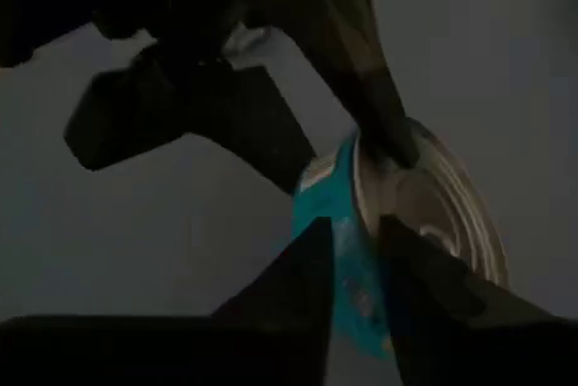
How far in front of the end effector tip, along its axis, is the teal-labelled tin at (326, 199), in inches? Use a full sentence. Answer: To be level with the teal-labelled tin at (326, 199), the gripper must still advance 0.4 in.
